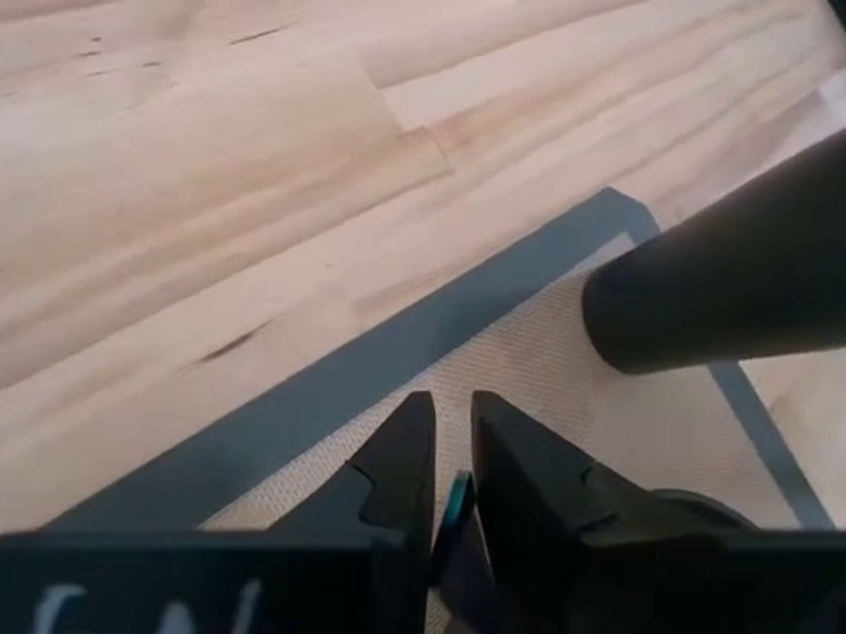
how should the end effector move to reach the cup near 769,256, relative to itself
Round it. Say it as you would aloud.
=> right by five inches; up by zero inches; forward by four inches
